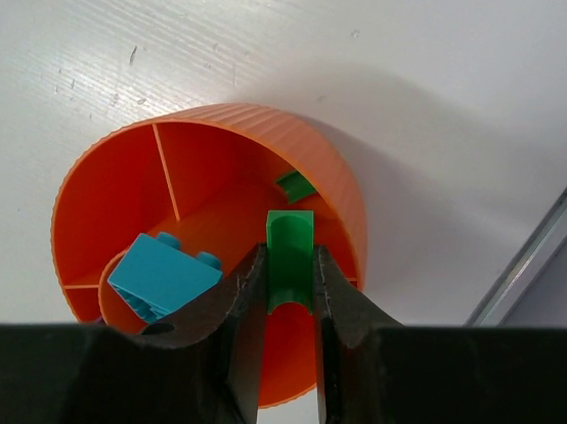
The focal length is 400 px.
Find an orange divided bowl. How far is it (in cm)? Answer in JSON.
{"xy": [333, 179], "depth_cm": 17.6}
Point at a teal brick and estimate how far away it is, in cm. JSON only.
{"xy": [164, 275], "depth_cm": 13.0}
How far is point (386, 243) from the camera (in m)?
0.255
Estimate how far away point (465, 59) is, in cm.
21.0
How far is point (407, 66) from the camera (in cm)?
21.7
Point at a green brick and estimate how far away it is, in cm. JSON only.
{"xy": [290, 245], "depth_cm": 14.1}
